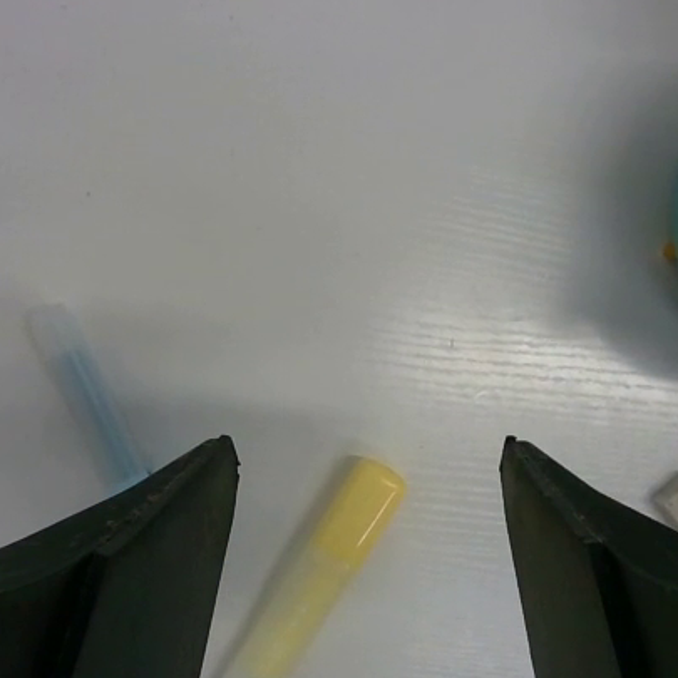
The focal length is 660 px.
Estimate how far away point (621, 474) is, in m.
0.291
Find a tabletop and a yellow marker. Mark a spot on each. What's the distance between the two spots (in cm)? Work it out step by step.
Tabletop: pixel (357, 173), depth ≈ 27.8 cm
Yellow marker: pixel (310, 583), depth ≈ 26.4 cm
Gap in the image plane ≈ 17.0 cm
Depth gap = 27.8 - 26.4 = 1.4 cm
Distance = sqrt(gap in the image plane^2 + depth gap^2) = sqrt(17.0^2 + 1.4^2) = 17.1 cm
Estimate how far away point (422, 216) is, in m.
0.281
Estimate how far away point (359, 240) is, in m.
0.278
